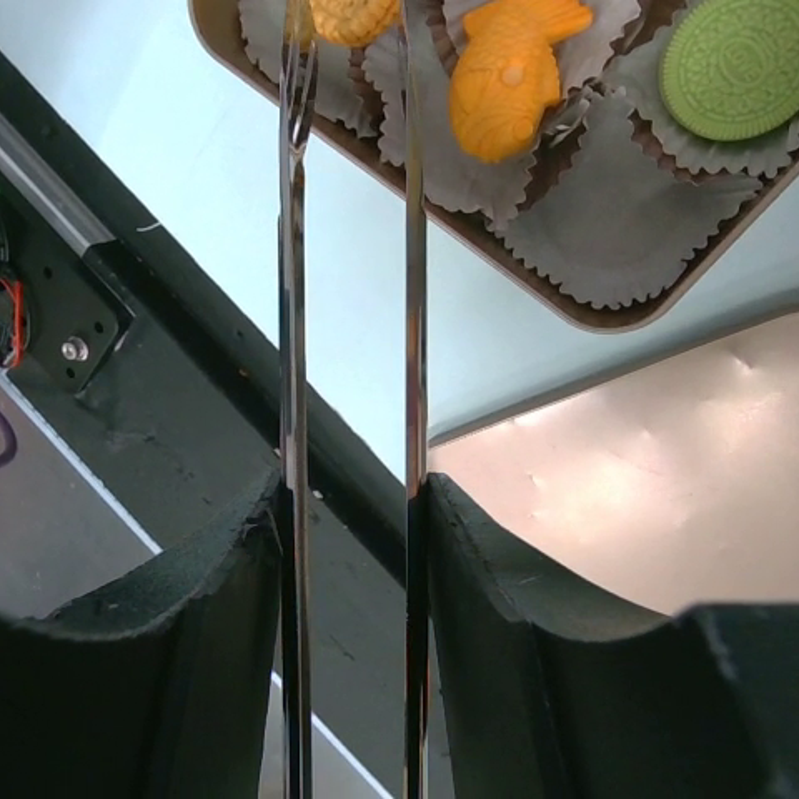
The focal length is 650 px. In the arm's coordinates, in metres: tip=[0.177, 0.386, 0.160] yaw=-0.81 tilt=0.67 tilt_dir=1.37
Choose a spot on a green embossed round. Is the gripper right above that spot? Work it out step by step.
Green embossed round: at (743, 65)
Where the gripper would land: (497, 336)
Gap right in the image ≈ 0.072 m
Gap up in the image ≈ 0.094 m
Image right, in the arm's axes = (cos(yaw), sin(yaw)) = (cos(-0.81), sin(-0.81)) = (0.689, -0.724)
Image up, in the arm's axes = (-sin(yaw), cos(yaw)) = (0.724, 0.689)
Move = gap right * image right + gap up * image up = 0.072 * (0.689, -0.724) + 0.094 * (0.724, 0.689) = (0.118, 0.013) m
Goal = tip + move = (0.177, 0.386) + (0.118, 0.013) = (0.295, 0.399) m
Length of the move = sqrt(0.118^2 + 0.013^2) = 0.119 m
Lined up (within 0.02 m)? 0.119 >= 0.02, so no
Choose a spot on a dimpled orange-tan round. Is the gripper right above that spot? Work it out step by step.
Dimpled orange-tan round: at (350, 24)
Where the gripper would land: (497, 336)
Gap right in the image ≈ -0.047 m
Gap up in the image ≈ 0.111 m
Image right, in the arm's axes = (cos(yaw), sin(yaw)) = (cos(-0.81), sin(-0.81)) = (0.689, -0.724)
Image up, in the arm's axes = (-sin(yaw), cos(yaw)) = (0.724, 0.689)
Move = gap right * image right + gap up * image up = -0.047 * (0.689, -0.724) + 0.111 * (0.724, 0.689) = (0.048, 0.111) m
Goal = tip + move = (0.177, 0.386) + (0.048, 0.111) = (0.225, 0.497) m
Length of the move = sqrt(0.048^2 + 0.111^2) = 0.121 m
Lined up (within 0.02 m)? 0.121 >= 0.02, so no
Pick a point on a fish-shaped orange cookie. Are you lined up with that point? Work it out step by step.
Fish-shaped orange cookie: at (506, 75)
Where the gripper would land: (497, 336)
Gap right in the image ≈ 0.005 m
Gap up in the image ≈ 0.093 m
Image right, in the arm's axes = (cos(yaw), sin(yaw)) = (cos(-0.81), sin(-0.81)) = (0.689, -0.724)
Image up, in the arm's axes = (-sin(yaw), cos(yaw)) = (0.724, 0.689)
Move = gap right * image right + gap up * image up = 0.005 * (0.689, -0.724) + 0.093 * (0.724, 0.689) = (0.071, 0.060) m
Goal = tip + move = (0.177, 0.386) + (0.071, 0.060) = (0.248, 0.446) m
Length of the move = sqrt(0.071^2 + 0.060^2) = 0.093 m
Lined up (within 0.02 m)? 0.093 >= 0.02, so no
